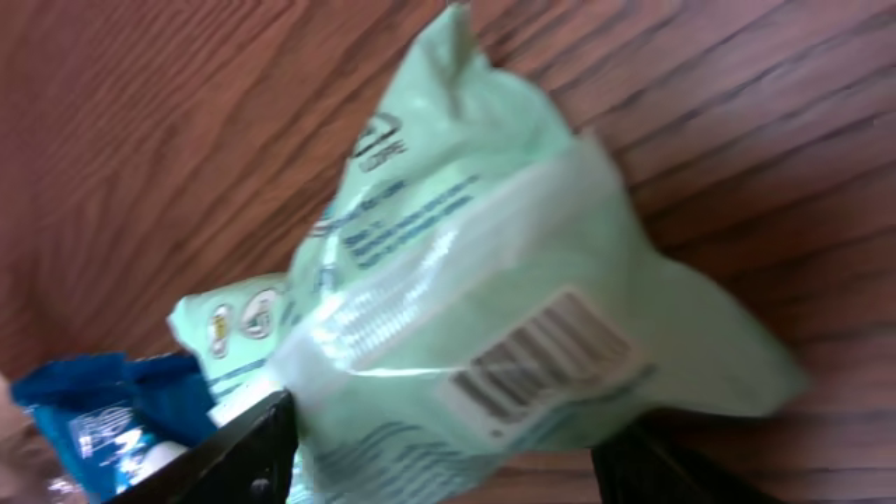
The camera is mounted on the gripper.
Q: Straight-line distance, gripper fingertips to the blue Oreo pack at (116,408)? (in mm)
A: 93mm
